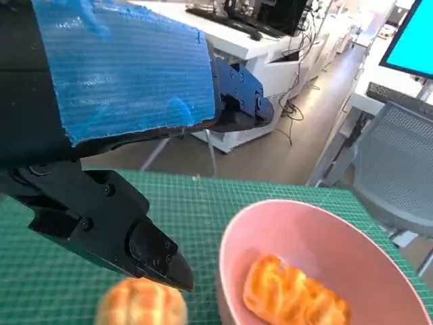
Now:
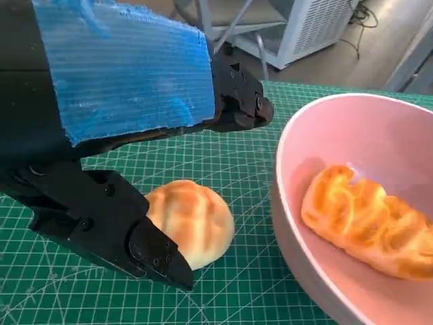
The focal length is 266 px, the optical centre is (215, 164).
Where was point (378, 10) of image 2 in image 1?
[302, 107]
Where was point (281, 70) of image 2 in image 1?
[226, 153]
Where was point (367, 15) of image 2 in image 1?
[294, 110]
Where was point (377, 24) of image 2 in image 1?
[303, 118]
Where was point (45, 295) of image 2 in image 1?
out of view
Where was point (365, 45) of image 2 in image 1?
[295, 133]
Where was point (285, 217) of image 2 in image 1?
[227, 305]
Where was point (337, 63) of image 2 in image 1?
[274, 149]
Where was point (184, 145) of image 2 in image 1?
hidden
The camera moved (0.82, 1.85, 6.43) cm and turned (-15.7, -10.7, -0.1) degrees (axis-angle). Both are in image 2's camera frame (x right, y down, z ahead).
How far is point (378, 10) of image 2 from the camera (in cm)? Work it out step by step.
Match in image 1: (302, 107)
Lens distortion: small
Corrected for the turn = (302, 107) rotated by (15.7, 10.7, 0.1) degrees = (376, 14)
Parallax in y = 14 − 10 = 4 px, too small to triangulate
Estimated depth ≈ 251.6 cm
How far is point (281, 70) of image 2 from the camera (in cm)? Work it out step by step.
Match in image 1: (226, 153)
Lens distortion: small
Corrected for the turn = (226, 153) rotated by (15.7, 10.7, 0.1) degrees = (279, 76)
Parallax in y = 76 − 70 = 6 px, too small to triangulate
Estimated depth ≈ 170.1 cm
